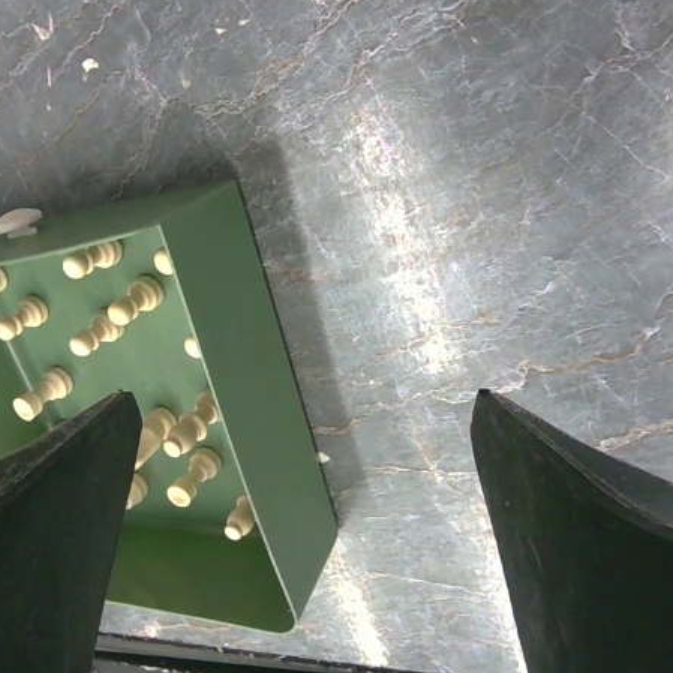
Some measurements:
### Does dragging the pale round disc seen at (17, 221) rightward take it away from the middle of the image?
No.

### If this photo were flipped left-to-right, would the pale round disc appear to the left or right of the pale pawn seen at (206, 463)?
Right.

### If the image were cropped to keep only x < width / 2, would the pale pawn be cut out?
No.

